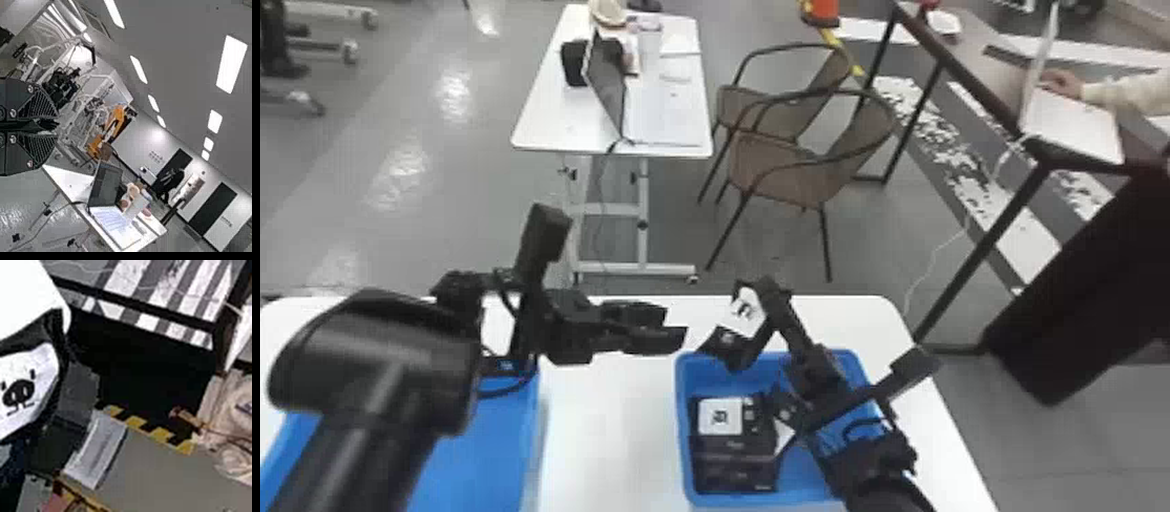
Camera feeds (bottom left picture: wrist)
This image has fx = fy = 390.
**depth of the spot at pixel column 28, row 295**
approximately 0.62 metres

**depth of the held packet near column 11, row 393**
approximately 0.25 metres

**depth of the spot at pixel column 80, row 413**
approximately 0.27 metres

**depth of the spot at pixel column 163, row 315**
approximately 1.35 metres

